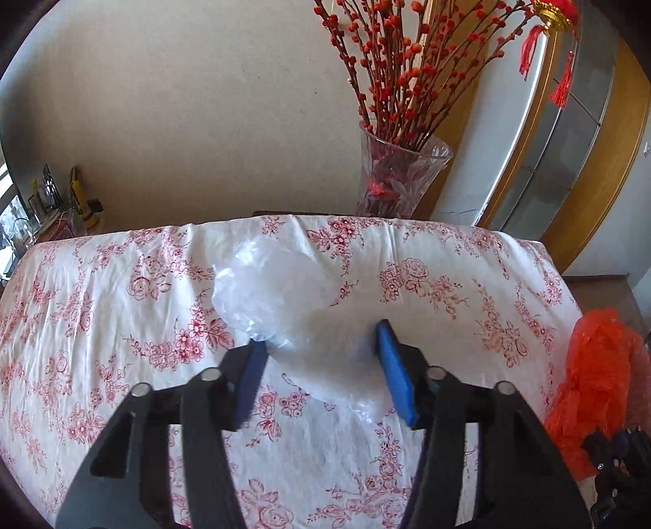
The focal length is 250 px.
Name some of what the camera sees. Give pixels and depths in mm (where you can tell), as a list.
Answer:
- crumpled clear plastic bag (281,297)
- floral tablecloth (122,326): 119 mm

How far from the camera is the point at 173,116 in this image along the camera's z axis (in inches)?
17.32

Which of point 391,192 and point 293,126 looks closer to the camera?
point 391,192

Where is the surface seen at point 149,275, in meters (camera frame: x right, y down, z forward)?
(-0.119, 0.006, 0.141)

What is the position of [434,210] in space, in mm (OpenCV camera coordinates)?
(344, -170, 711)

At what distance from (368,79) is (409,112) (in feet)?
0.990

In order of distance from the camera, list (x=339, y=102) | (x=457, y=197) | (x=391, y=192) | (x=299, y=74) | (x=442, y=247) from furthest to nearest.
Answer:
(x=457, y=197) > (x=339, y=102) > (x=299, y=74) > (x=391, y=192) > (x=442, y=247)

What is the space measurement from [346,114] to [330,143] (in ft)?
0.272

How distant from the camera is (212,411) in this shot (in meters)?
0.061

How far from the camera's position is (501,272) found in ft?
0.590

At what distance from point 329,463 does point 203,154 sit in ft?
2.158

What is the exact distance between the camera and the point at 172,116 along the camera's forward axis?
441mm

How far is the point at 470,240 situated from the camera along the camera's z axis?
188 mm

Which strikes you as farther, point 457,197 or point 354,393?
point 457,197

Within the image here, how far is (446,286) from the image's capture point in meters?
0.168

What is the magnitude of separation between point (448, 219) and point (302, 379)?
2.582ft

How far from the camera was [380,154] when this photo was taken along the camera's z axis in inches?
11.32

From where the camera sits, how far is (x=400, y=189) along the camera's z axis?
1.047 feet
